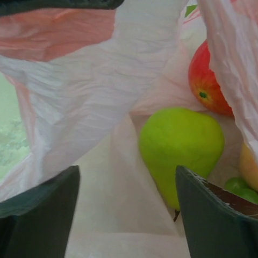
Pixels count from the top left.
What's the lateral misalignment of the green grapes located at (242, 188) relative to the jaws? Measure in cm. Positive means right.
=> +10.0
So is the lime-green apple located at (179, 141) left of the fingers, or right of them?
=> right
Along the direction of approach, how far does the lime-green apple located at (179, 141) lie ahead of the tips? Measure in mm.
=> 53
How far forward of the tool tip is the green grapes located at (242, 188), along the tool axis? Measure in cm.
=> 2.0
